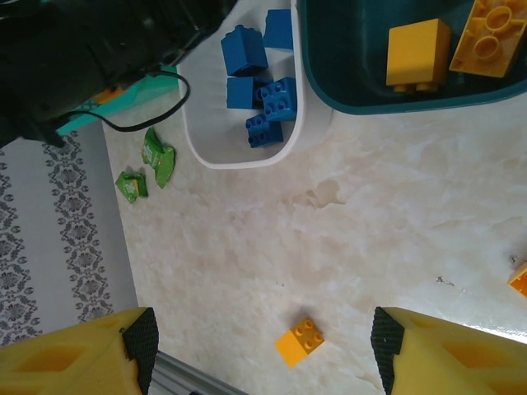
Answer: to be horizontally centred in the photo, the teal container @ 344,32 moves left.
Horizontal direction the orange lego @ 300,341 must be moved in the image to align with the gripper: left.
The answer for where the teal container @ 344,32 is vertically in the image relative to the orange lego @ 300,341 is up.
